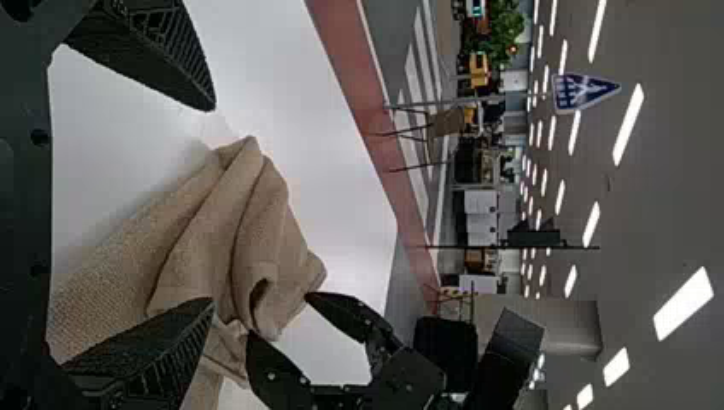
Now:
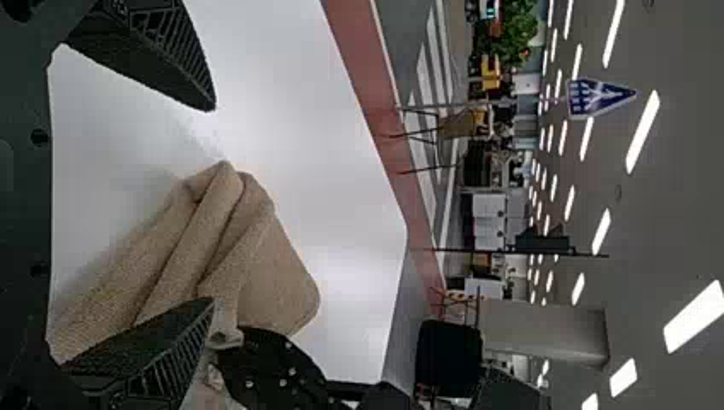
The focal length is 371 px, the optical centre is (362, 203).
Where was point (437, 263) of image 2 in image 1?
[431, 260]
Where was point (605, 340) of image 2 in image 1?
[598, 332]
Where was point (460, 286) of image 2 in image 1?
[454, 282]
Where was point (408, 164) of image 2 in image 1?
[399, 162]
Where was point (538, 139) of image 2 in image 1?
[528, 135]
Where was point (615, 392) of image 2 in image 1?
[609, 381]
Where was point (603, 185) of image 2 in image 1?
[592, 178]
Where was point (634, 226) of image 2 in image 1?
[623, 217]
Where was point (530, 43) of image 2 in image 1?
[517, 40]
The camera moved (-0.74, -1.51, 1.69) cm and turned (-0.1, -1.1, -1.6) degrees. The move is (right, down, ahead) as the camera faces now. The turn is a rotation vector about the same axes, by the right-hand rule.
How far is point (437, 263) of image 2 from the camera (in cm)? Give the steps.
Match in image 1: (431, 260)
Lens distortion: small
Without the rotation = (431, 260) rotated by (0.1, 1.1, 1.6) degrees = (437, 262)
Parallax in y = 262 - 263 = -1 px, too small to triangulate
Depth by eye ~ 593.8 cm
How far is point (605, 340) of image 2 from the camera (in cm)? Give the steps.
Match in image 1: (598, 332)
Lens distortion: small
Without the rotation = (598, 332) rotated by (0.1, 1.1, 1.6) degrees = (604, 340)
Parallax in x = 604 - 605 = -1 px, too small to triangulate
Depth by eye ~ 550.2 cm
